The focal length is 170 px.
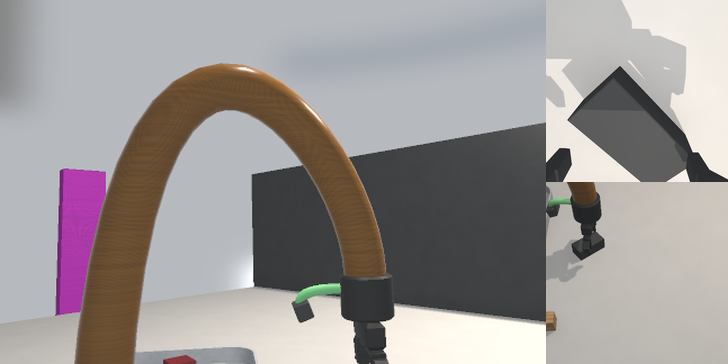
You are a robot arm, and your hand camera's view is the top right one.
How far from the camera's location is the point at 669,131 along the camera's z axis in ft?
0.396

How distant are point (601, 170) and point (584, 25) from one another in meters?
0.137

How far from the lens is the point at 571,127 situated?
158 millimetres

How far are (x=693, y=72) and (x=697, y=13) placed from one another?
4.4 cm

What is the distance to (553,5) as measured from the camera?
0.404 ft

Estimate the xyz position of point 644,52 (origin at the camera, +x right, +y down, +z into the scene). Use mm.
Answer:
(6, -30, 133)

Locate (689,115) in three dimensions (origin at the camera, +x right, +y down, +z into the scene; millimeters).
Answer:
(47, 22, 151)

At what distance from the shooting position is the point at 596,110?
111 mm

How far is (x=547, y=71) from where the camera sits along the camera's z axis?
0.140 m

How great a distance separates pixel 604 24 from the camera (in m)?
0.127

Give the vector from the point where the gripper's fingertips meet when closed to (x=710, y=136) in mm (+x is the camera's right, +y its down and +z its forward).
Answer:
(74, -4, 39)

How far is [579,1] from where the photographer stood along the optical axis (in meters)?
0.122

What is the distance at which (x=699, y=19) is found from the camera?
0.407 feet

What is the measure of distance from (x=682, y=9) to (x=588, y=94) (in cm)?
10.0

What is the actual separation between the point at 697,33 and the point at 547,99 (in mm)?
134

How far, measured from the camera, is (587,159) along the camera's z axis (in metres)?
0.170

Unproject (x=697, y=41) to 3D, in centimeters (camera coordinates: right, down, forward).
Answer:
(4.6, -3.7, 13.0)

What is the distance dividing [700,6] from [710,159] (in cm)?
13.8

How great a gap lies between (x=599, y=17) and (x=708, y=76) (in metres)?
0.096
